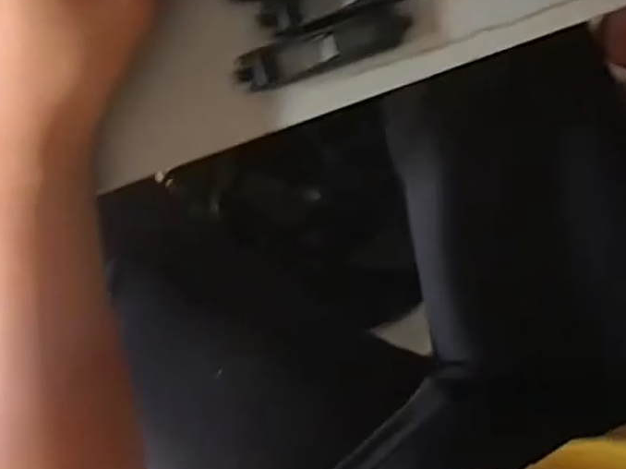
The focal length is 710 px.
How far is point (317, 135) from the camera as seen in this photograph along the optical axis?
0.618 m

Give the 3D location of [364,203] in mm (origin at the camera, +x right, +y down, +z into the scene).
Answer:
(44, -27, 610)

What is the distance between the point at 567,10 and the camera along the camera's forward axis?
12.02 inches

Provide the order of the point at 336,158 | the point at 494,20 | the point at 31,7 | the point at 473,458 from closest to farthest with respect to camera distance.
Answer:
the point at 31,7 < the point at 494,20 < the point at 473,458 < the point at 336,158

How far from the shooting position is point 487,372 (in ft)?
1.573

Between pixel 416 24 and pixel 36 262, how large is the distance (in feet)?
0.597

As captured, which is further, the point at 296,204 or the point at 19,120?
the point at 296,204

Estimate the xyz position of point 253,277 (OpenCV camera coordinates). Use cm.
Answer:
(-4.2, 3.0, 50.4)

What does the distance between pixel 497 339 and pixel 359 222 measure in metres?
0.176

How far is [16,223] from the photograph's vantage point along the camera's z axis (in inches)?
10.40

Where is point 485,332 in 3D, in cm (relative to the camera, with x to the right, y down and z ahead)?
(11.7, 6.7, 48.1)

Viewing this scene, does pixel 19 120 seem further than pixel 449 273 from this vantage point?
No

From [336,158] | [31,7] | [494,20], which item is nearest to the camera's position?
[31,7]

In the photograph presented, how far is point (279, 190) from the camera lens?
2.042ft

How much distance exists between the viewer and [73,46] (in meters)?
0.251

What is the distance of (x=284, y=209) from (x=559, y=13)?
13.59 inches

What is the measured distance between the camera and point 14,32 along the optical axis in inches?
9.63

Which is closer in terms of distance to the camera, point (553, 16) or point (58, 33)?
point (58, 33)

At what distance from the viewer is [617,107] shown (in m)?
0.430

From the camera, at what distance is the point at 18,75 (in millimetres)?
250

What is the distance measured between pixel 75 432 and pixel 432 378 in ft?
0.901

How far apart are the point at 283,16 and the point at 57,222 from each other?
12.1cm

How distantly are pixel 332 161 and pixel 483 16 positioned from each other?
1.043ft
